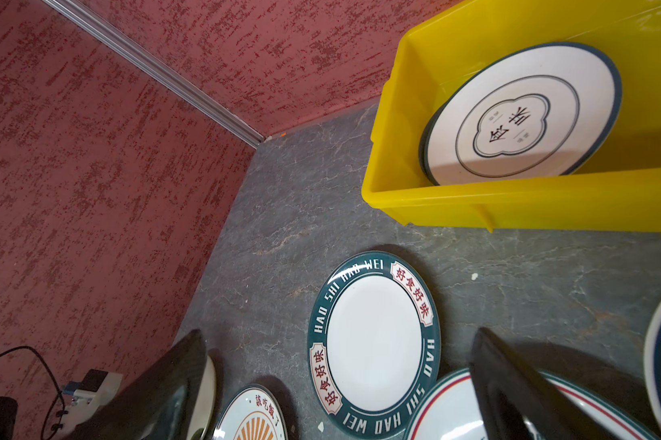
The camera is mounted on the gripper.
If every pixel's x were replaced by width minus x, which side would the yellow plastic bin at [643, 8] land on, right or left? left
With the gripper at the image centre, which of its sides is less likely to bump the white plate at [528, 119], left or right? left
